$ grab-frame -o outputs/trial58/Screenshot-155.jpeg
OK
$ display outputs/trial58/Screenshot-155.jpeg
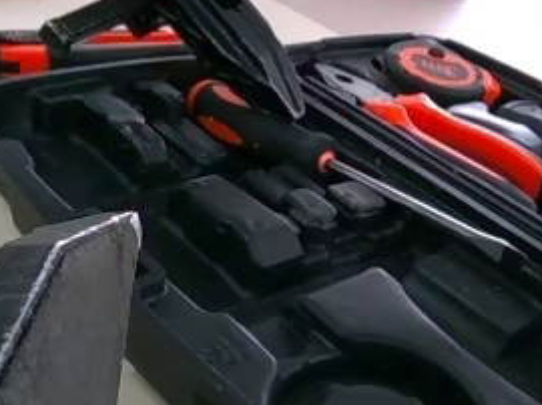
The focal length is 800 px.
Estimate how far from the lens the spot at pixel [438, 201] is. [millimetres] about 300mm
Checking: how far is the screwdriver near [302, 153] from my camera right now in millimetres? about 308mm
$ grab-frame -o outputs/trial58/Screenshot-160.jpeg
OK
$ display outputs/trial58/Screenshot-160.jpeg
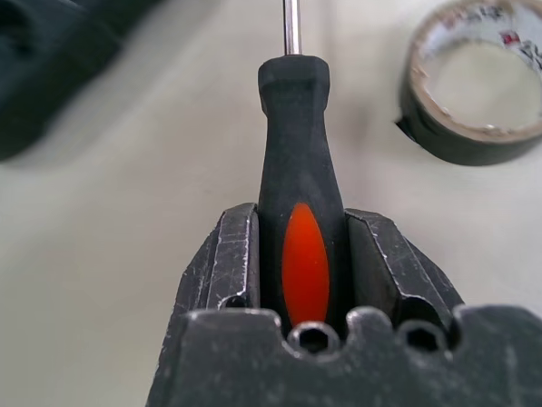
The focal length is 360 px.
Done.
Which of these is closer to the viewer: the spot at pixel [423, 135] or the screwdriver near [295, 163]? the screwdriver near [295, 163]
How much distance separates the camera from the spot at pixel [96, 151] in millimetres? about 132mm
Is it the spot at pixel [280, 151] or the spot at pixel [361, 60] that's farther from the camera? the spot at pixel [361, 60]
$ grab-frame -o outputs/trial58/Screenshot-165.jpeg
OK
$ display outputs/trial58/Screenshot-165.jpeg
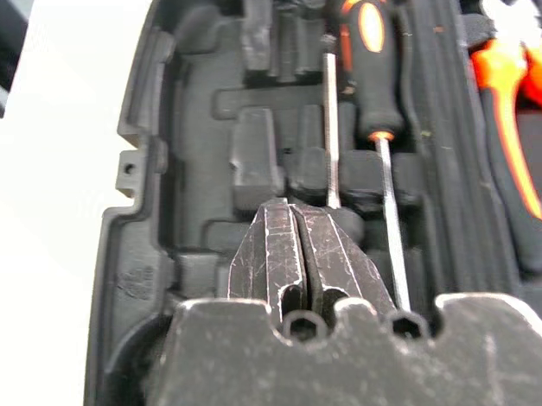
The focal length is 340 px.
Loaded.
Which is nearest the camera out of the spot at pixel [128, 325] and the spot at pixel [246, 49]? the spot at pixel [128, 325]
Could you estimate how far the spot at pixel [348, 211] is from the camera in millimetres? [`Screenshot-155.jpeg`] about 286mm
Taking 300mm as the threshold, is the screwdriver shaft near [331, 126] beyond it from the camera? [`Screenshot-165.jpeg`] no
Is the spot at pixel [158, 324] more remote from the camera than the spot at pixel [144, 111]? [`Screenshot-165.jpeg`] no
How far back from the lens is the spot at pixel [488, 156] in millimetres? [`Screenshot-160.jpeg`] about 107mm
